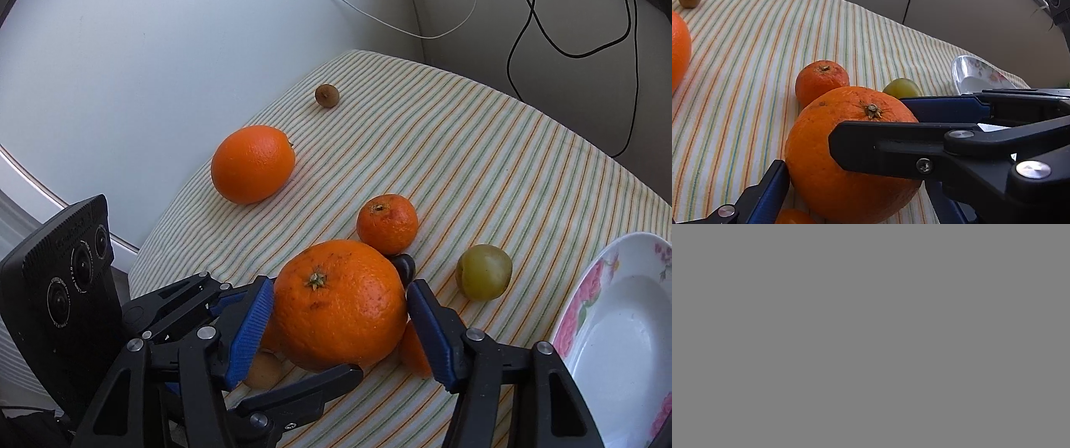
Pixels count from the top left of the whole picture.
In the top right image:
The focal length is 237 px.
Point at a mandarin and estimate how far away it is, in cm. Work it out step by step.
Position in the image: (822, 80)
Endpoints: (795, 91), (842, 67)
Apparent size = sqrt((842 - 795)^2 + (91 - 67)^2) = 53 px
Physical size ≈ 3.6 cm
Depth = focal length * physical size / apparent size = 237 * 3.6 / 53 = 16.1 cm
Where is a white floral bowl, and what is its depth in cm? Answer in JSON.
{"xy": [976, 76], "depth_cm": 27.7}
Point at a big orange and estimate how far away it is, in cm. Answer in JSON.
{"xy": [836, 192], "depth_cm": 9.0}
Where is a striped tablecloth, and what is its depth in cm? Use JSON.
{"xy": [739, 60], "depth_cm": 16.5}
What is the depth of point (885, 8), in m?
0.51
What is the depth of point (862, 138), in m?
0.08
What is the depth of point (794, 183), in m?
0.10
